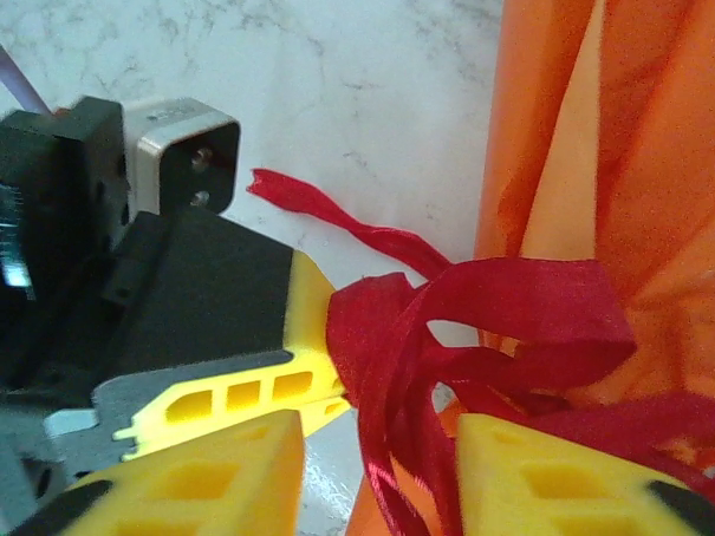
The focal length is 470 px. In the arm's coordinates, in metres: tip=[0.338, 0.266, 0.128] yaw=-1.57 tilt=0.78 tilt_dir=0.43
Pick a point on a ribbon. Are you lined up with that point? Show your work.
Ribbon: pixel (558, 306)
Spot straight below the gripper: (484, 407)
Gap right in the picture ≈ 0.035 m
Gap up in the picture ≈ 0.028 m
Picture right, in the arm's axes = (cos(yaw), sin(yaw)) = (cos(-1.57), sin(-1.57)) = (0.001, -1.000)
Picture up, in the arm's axes = (-sin(yaw), cos(yaw)) = (1.000, 0.001)
Move = gap right × picture right + gap up × picture up = 0.035 × (0.001, -1.000) + 0.028 × (1.000, 0.001) = (0.028, -0.035) m
Target = tip + move = (0.338, 0.266) + (0.028, -0.035) = (0.366, 0.231) m
Length of the move = √(0.028² + (-0.035)²) = 0.045 m
Lined up (within 0.02 m)? 0.045 ≥ 0.02, so no
